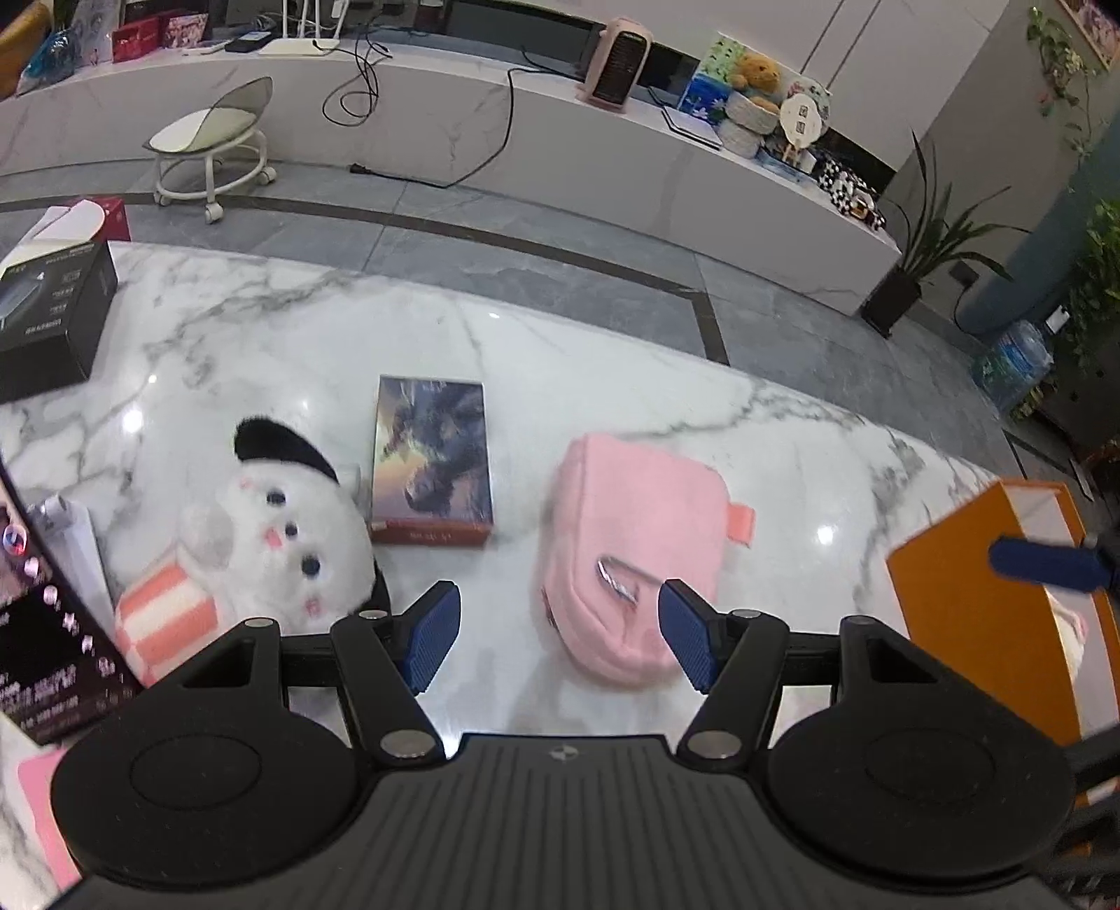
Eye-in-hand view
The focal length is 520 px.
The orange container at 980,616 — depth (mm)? 259 millimeters
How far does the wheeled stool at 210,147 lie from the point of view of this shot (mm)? 762 millimeters
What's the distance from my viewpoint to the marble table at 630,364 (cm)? 37 centimeters
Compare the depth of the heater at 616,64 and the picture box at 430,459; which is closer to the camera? The picture box
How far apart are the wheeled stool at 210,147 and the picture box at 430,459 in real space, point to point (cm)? 109 centimeters
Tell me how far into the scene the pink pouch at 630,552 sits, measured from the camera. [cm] 23 centimeters
